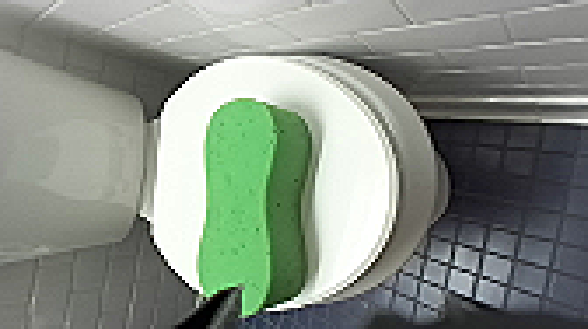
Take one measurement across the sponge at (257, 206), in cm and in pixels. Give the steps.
True size ≈ 10.6 cm
Endpoints: (206, 204), (297, 209)
Size in pixels = √((297 − 206)² + (209 − 204)²) = 91 px
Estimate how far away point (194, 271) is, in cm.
47.1
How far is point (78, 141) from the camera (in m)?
0.568
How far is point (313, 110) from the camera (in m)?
0.353
